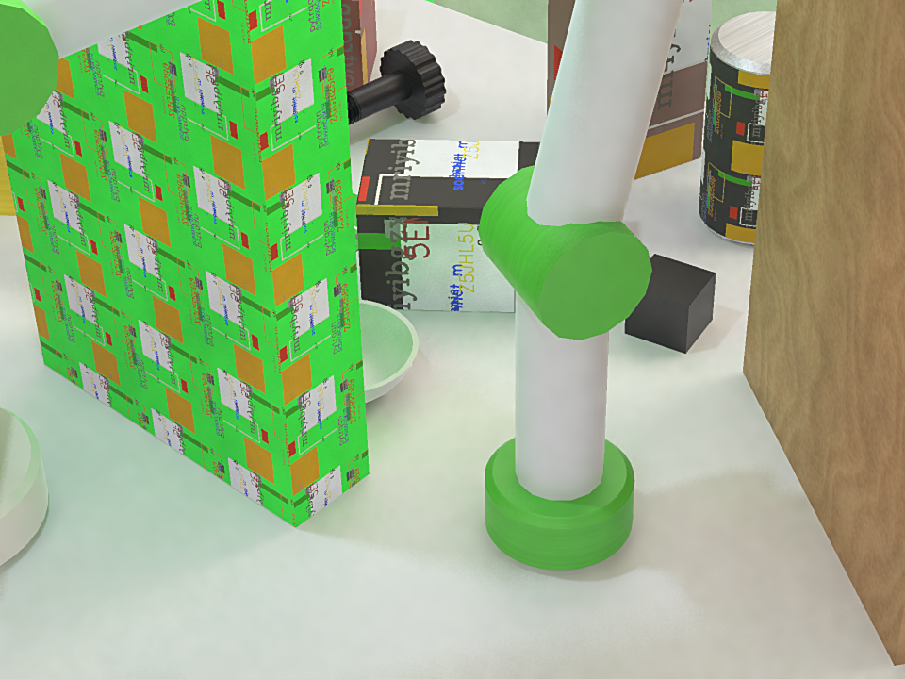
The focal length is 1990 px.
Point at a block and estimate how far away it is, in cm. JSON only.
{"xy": [673, 305], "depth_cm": 106.5}
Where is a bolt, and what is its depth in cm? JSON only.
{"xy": [401, 85], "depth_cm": 124.9}
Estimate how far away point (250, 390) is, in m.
0.944
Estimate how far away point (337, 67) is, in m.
0.857
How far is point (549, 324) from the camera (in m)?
0.855
